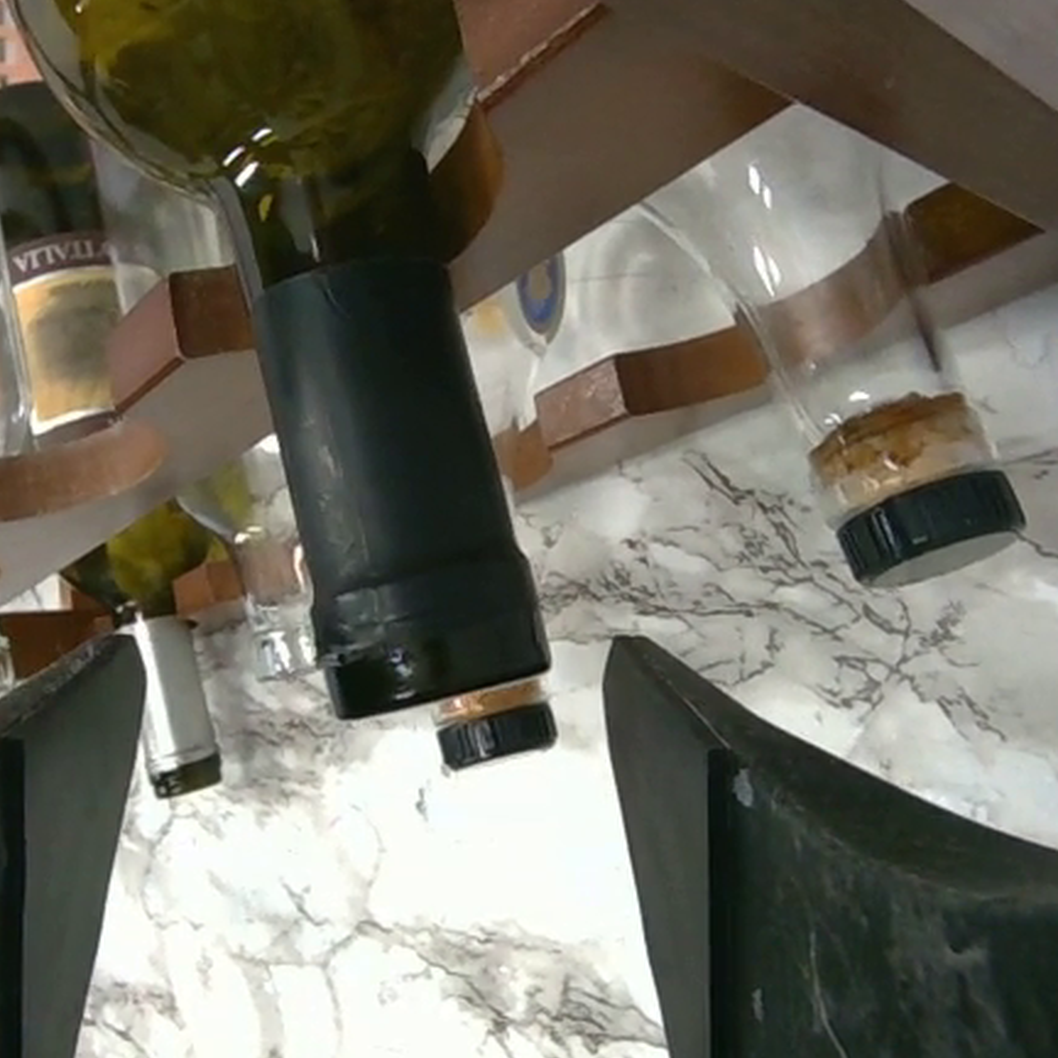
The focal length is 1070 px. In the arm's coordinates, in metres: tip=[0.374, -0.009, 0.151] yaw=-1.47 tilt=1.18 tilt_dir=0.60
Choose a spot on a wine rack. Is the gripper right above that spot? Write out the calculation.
Wine rack: pixel (939, 35)
Where the gripper would land: (860, 633)
Gap right in the picture: about 0.074 m
Gap up in the picture: about 0.065 m
Picture right, in the arm's axes = (cos(yaw), sin(yaw)) = (cos(-1.47), sin(-1.47)) = (0.101, -0.995)
Picture up, in the arm's axes = (-sin(yaw), cos(yaw)) = (0.995, 0.101)
Move = gap right * picture right + gap up * picture up = 0.074 * (0.101, -0.995) + 0.065 * (0.995, 0.101) = (0.072, -0.067) m
Goal = tip + move = (0.374, -0.009) + (0.072, -0.067) = (0.446, -0.076) m
Length of the move = sqrt(0.072^2 + (-0.067)^2) = 0.098 m
Lined up (within 0.02 m)? 0.098 >= 0.02, so no
